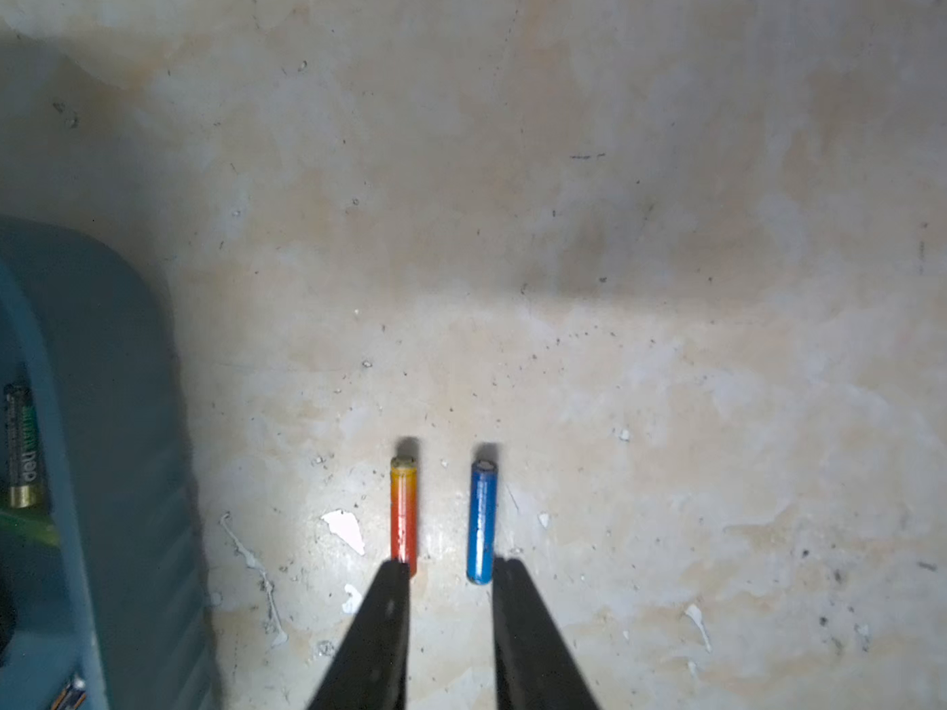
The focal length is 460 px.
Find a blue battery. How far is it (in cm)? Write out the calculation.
Pixel: (482, 469)
Endpoints: (479, 583), (485, 459)
Size in the image = √((485 - 479)² + (583 - 459)²) = 124 px
Actual size ≈ 4.4 cm
Depth = focal length × actual size / size in the image = 460 × 4.4 / 124 = 16.3 cm
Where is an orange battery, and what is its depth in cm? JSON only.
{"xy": [400, 466], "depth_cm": 16.7}
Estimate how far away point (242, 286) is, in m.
0.170
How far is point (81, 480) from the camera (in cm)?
11.3
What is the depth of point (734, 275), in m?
0.166
